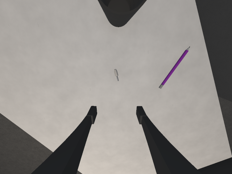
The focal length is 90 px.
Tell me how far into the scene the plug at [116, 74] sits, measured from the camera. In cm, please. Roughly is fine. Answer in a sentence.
Looking through the camera, the plug at [116, 74] is about 27cm away.

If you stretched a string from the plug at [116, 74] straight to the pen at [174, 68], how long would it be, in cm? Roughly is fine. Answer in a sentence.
The distance of the plug at [116, 74] from the pen at [174, 68] is about 18cm.

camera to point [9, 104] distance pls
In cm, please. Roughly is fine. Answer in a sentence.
From the lens, point [9, 104] is about 30cm away.

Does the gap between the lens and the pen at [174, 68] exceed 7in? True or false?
true

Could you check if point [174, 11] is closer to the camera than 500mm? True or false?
true

